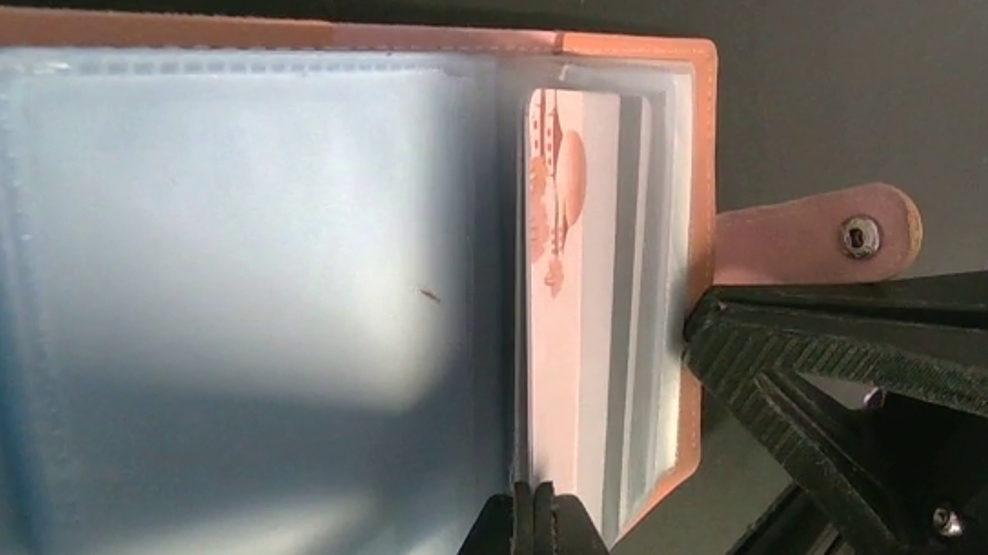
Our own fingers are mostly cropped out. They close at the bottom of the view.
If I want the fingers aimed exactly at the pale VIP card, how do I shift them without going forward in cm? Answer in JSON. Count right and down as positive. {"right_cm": 1, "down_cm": -5}
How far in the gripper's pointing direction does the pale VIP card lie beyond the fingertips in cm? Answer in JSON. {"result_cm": 3}
